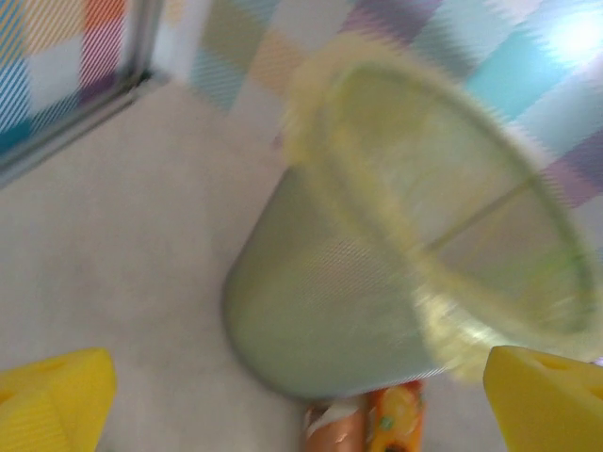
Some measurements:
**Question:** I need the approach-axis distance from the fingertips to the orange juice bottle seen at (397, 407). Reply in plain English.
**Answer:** Along the gripper's pointing direction, the orange juice bottle seen at (397, 407) lies ahead of the fingertips by 21.0 cm.

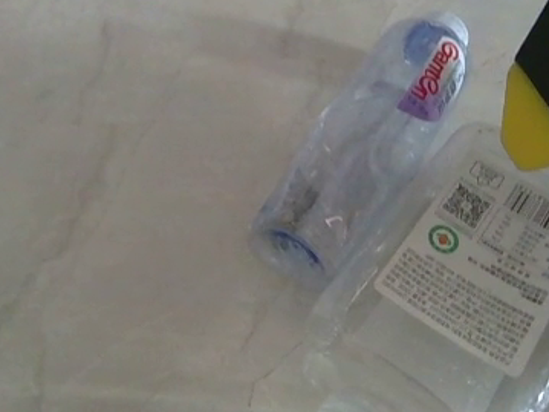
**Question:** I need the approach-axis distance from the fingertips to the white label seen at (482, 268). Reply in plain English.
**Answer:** Along the gripper's pointing direction, the white label seen at (482, 268) lies ahead of the fingertips by 12.5 cm.

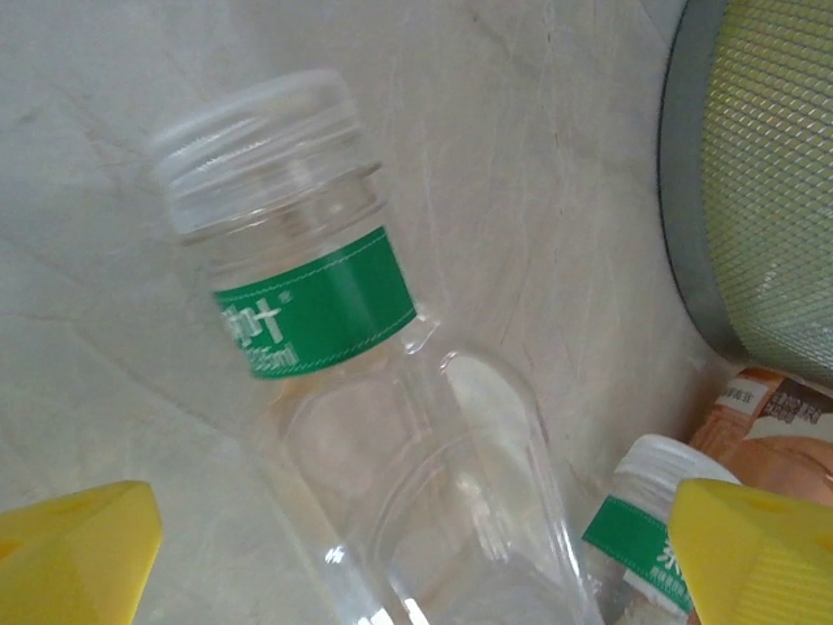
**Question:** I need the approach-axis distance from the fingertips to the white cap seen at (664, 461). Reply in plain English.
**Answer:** Along the gripper's pointing direction, the white cap seen at (664, 461) lies ahead of the fingertips by 6.8 cm.

